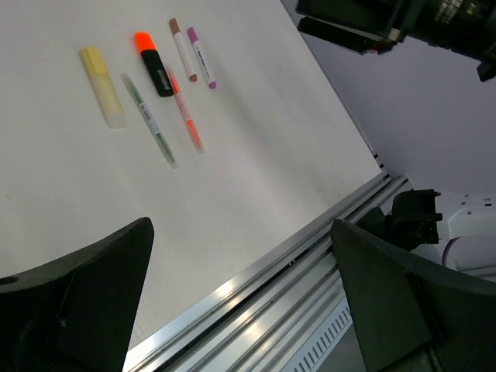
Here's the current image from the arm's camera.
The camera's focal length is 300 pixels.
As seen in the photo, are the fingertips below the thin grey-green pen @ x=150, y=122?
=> Yes.
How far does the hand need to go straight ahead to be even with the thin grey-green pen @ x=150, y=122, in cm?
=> Around 25.3cm to go.
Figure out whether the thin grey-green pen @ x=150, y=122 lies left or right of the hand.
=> Left, no doubt.
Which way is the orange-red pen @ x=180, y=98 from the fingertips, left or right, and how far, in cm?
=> Estimate: 10.5cm left.
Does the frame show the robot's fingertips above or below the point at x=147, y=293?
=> In the frame, the robot's fingertips are above the point at x=147, y=293.
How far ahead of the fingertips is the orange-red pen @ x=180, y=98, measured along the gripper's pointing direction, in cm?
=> About 31.9cm along the axis.
